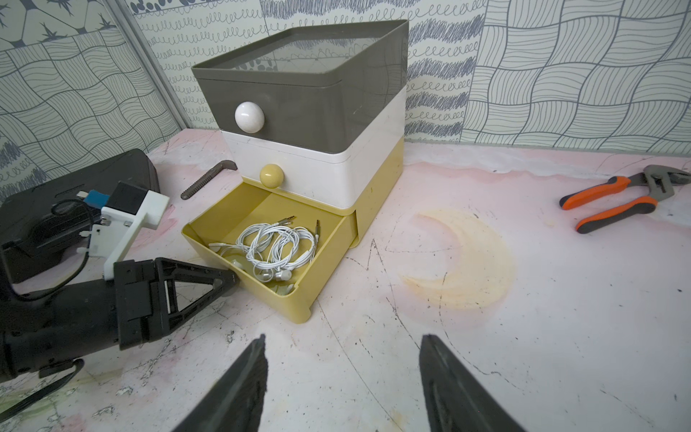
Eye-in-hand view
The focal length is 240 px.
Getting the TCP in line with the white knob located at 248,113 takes 97 millimeters to the left and 61 millimeters up.
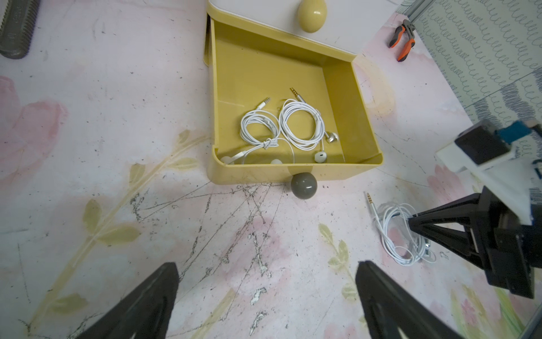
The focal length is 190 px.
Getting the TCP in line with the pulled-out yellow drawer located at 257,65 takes 15 millimeters to the left and 84 millimeters up.
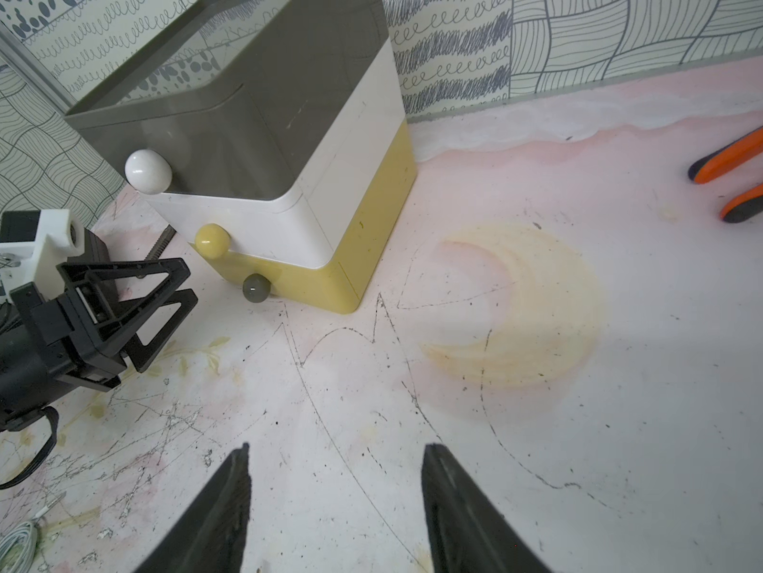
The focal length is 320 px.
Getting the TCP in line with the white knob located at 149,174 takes 129 millimeters to the left and 50 millimeters up.
